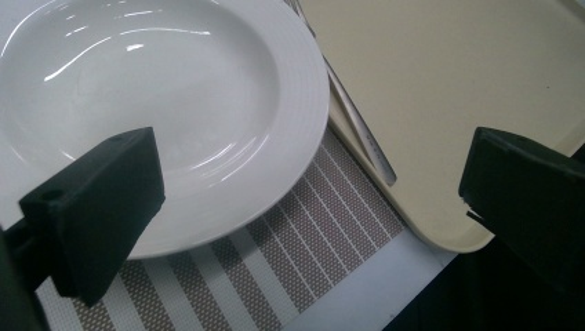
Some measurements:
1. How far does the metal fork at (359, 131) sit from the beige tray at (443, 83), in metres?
0.105m.
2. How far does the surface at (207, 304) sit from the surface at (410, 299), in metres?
0.119m.
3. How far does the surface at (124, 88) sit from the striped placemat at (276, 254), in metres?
0.142m.
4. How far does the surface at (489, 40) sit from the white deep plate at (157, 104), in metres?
0.323m.
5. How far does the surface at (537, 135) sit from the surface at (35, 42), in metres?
0.381m.
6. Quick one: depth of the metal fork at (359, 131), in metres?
0.222m.
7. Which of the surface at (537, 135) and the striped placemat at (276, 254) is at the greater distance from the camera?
The surface at (537, 135).
